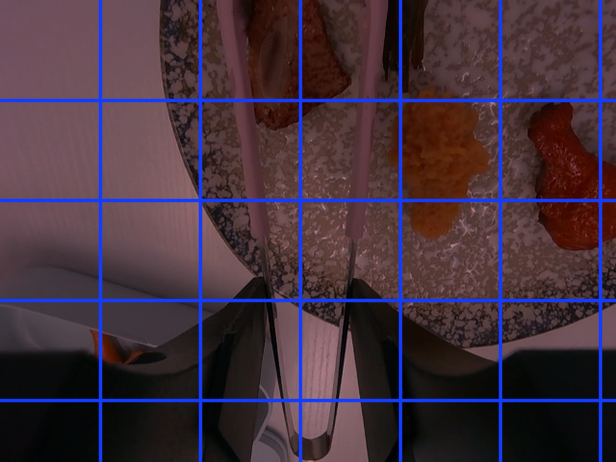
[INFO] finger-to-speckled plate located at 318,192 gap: 6.1 centimeters
